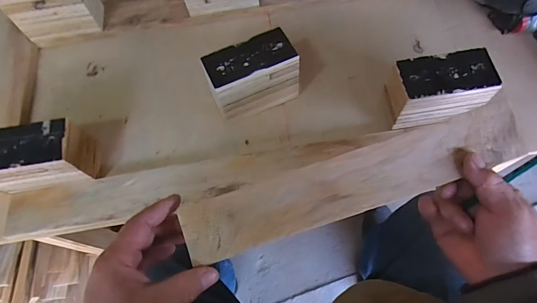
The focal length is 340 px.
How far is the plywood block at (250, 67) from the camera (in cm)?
48.0
